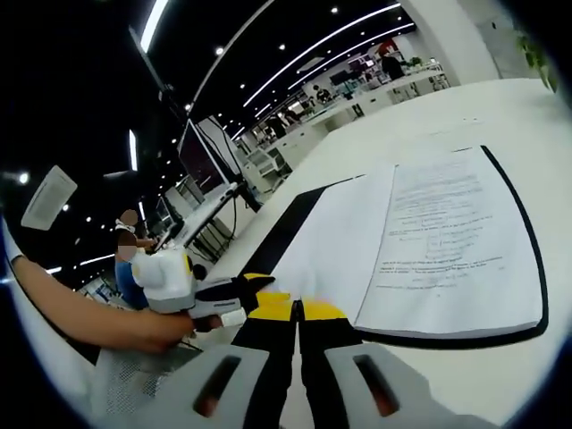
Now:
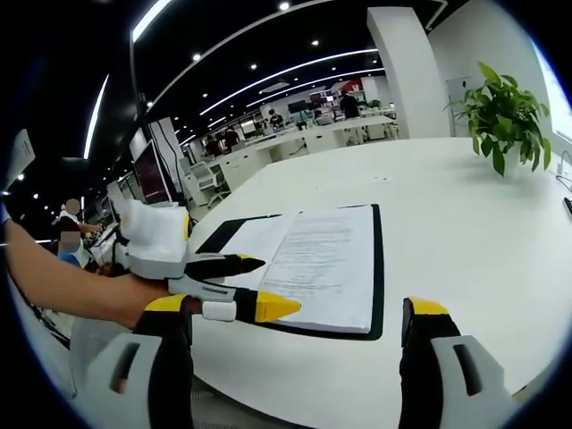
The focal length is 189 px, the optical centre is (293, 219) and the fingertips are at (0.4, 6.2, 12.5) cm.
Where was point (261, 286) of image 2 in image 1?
[379, 275]
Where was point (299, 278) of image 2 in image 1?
[437, 254]
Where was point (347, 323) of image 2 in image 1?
[520, 320]
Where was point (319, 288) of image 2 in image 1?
[473, 265]
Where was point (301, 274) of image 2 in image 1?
[438, 247]
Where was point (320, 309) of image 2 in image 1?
[485, 302]
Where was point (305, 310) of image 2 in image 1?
[464, 308]
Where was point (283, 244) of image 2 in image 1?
[392, 206]
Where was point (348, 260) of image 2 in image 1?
[493, 216]
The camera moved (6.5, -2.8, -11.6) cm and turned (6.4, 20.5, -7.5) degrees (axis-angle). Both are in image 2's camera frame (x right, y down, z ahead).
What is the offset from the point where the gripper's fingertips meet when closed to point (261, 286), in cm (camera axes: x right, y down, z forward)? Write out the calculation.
Same point in image 1: (379, 275)
Lens distortion: too large to triangulate
Estimated depth: about 29.8 cm
Right of the camera: about -5.3 cm
Down from the camera: about 11.2 cm
From the fingertips = (right, down, depth) - fingertips = (-5.3, 11.2, 29.8) - (0.4, 6.2, 12.5) = (-5.7, 5.0, 17.3) cm
Between the fingers? no
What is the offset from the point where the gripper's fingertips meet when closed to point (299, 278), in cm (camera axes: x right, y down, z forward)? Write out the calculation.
Same point in image 1: (437, 254)
Lens distortion: too large to triangulate
Estimated depth: about 28.8 cm
Right of the camera: about 1.1 cm
Down from the camera: about 9.3 cm
From the fingertips = (right, down, depth) - fingertips = (1.1, 9.3, 28.8) - (0.4, 6.2, 12.5) = (0.7, 3.1, 16.3) cm
Between the fingers? no
